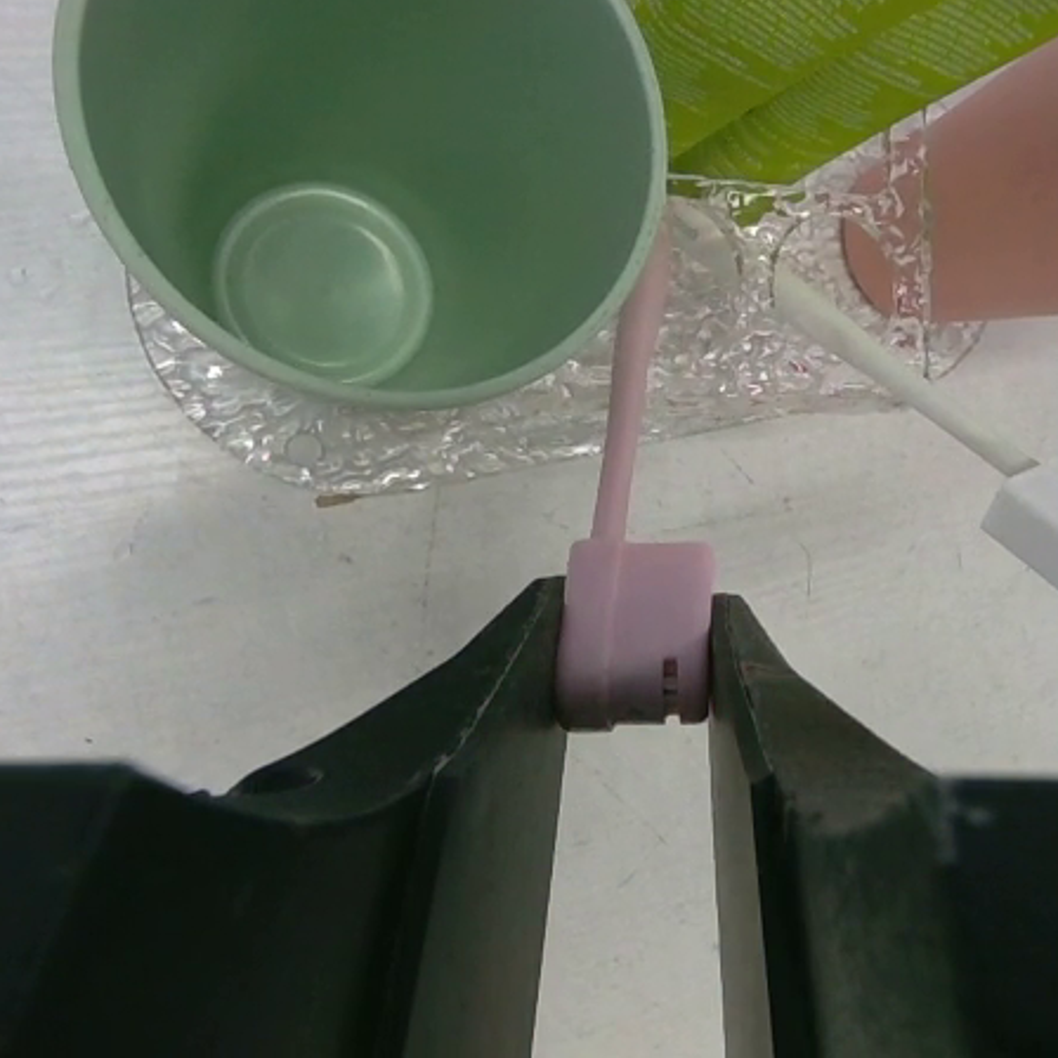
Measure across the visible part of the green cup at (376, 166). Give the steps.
Actual size ≈ 8.4 cm
Edge pixels: (72, 166), (664, 166)
Size in pixels = 664 - 72 = 592 px
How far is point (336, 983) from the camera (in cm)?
5.6
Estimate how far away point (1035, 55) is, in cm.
24.1
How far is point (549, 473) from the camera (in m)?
0.28
